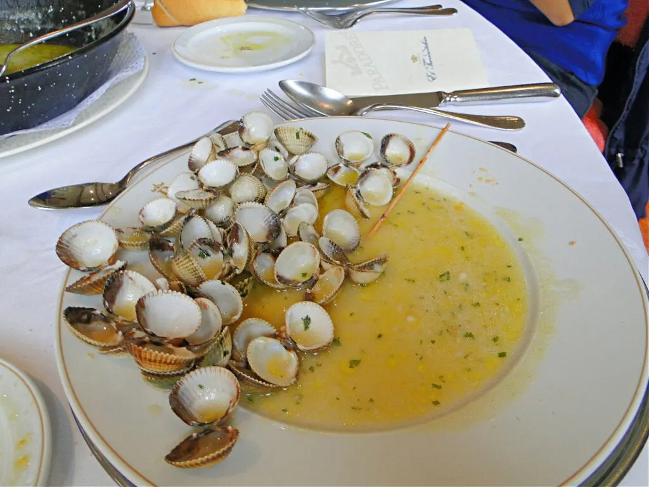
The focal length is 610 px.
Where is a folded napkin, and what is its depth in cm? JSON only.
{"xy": [402, 61], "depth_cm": 52.0}
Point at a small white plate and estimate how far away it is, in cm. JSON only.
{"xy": [243, 44], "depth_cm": 56.1}
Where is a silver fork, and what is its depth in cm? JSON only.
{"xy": [308, 113], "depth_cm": 47.2}
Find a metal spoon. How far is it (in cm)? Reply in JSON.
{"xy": [349, 105], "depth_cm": 47.8}
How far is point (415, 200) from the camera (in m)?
0.409
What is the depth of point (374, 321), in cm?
34.4
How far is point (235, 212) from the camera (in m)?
0.376
